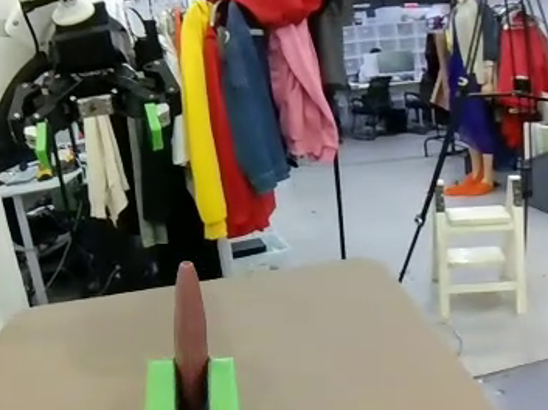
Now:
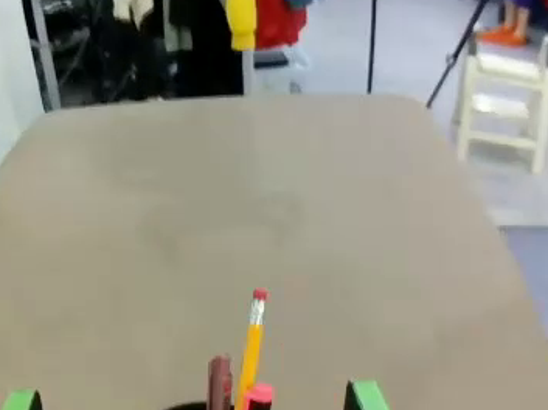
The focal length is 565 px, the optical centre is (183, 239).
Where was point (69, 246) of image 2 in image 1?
out of view
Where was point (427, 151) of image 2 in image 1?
[391, 306]
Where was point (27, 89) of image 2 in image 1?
[12, 291]
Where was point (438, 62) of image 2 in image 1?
[408, 226]
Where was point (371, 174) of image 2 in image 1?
[338, 336]
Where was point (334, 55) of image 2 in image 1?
[309, 234]
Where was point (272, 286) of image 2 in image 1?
out of view
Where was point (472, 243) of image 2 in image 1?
[441, 382]
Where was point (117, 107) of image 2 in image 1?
[91, 301]
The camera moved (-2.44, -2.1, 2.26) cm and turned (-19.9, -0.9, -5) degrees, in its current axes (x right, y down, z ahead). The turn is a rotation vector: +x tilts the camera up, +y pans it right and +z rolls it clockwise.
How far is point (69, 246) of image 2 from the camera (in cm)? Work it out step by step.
In image 1: out of view, so can't triangulate
Depth by eye ≈ 58.1 cm
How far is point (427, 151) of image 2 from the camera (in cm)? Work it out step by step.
In image 1: (391, 306)
Lens distortion: too large to triangulate
Depth by eye ≈ 66.9 cm
